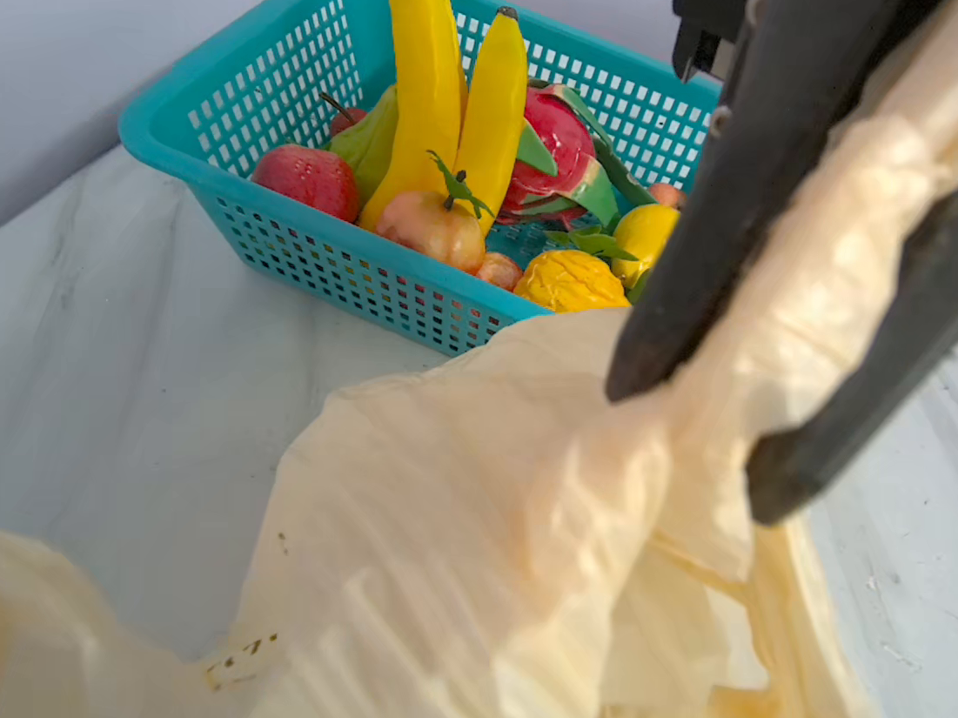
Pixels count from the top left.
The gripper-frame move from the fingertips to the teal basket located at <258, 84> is 16.0 cm to the left, 3.5 cm up and 33.0 cm forward.
